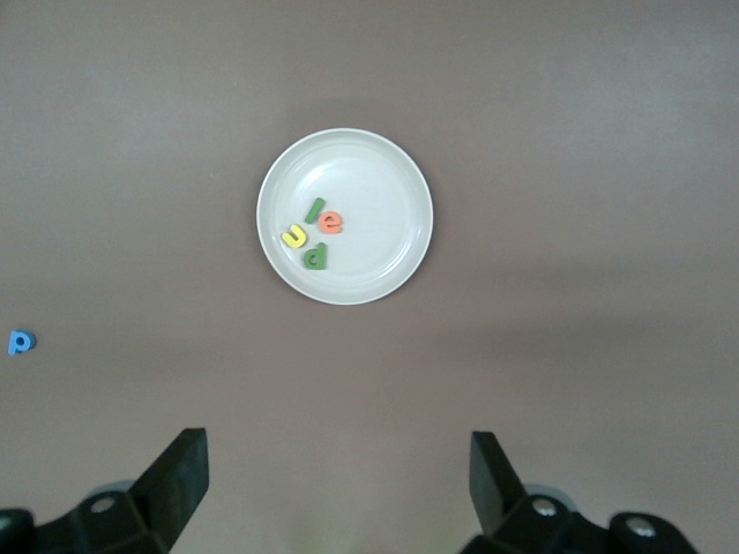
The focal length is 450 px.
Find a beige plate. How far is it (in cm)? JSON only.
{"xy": [381, 179], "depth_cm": 51.2}
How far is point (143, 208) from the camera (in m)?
0.52
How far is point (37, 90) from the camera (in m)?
0.49
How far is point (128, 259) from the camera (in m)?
0.54
